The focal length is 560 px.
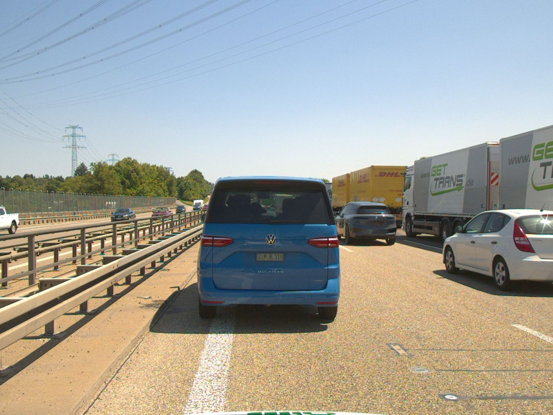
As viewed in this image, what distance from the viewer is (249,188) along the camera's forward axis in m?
7.01

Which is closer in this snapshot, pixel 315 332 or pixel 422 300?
pixel 315 332

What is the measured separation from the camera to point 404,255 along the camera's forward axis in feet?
58.6

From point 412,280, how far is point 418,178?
52.6 ft

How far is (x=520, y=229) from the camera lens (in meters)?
10.3

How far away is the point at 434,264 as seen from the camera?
15.1 metres

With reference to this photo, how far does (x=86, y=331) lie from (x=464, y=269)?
8942mm

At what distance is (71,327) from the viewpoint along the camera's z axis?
6586mm

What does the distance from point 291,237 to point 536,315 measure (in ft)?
13.0

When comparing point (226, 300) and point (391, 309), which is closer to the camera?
point (226, 300)

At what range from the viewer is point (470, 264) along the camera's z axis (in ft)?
40.2

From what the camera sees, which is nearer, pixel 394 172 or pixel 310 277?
pixel 310 277

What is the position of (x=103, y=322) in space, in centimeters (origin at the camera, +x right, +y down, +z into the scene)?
(-215, 136, 689)

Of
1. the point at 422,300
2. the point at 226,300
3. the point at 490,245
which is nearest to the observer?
the point at 226,300

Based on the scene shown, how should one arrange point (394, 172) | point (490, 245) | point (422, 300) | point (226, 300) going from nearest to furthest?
1. point (226, 300)
2. point (422, 300)
3. point (490, 245)
4. point (394, 172)

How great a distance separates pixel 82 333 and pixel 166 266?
706cm

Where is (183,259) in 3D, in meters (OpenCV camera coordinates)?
(-2.51, 1.32, 14.96)

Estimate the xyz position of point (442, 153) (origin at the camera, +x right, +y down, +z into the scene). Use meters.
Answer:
(6.89, -2.14, 23.39)

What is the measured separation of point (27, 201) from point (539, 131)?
5580cm

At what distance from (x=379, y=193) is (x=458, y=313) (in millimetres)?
30115

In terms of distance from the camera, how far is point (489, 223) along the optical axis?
1147cm

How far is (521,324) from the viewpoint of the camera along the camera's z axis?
7.46m

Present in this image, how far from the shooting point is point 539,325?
743cm
